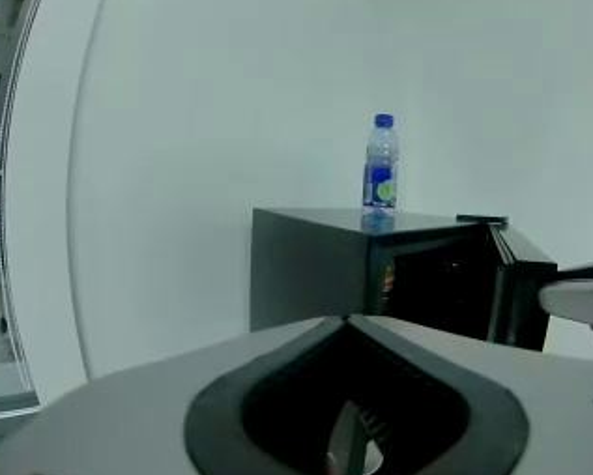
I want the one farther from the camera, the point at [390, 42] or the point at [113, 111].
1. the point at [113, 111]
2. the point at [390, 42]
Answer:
2
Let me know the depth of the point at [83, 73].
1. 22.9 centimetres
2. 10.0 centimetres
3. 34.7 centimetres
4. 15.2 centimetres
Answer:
3
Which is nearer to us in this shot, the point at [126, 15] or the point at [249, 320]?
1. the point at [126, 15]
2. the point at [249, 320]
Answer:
1
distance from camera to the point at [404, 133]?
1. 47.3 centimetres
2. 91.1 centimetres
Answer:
2
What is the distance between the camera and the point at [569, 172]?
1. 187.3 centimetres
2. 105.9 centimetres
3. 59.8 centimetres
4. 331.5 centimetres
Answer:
3
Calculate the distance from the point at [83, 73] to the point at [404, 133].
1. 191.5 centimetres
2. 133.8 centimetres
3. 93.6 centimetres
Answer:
3
